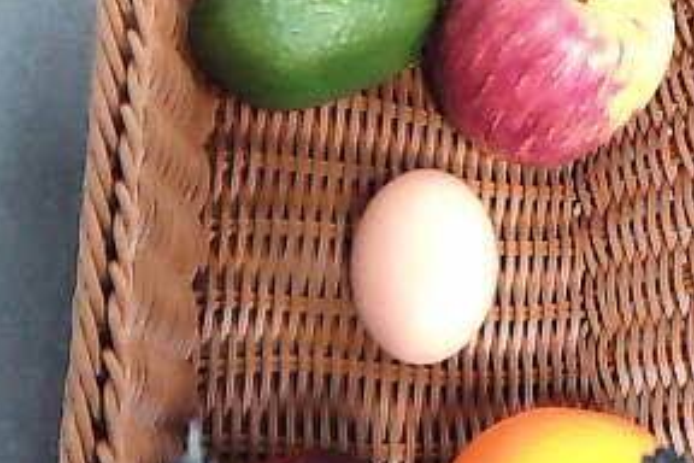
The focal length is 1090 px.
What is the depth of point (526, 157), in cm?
35.0
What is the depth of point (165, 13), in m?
0.31
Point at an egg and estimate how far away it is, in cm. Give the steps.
Location: (427, 264)
Opposite edges: (425, 170), (425, 365)
Apparent size = 365 − 170 = 195 px
Real size ≈ 5.8 cm
Depth = focal length × real size ÷ apparent size = 1090 × 5.8 ÷ 195 = 32.4 cm
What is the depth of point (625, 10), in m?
0.33
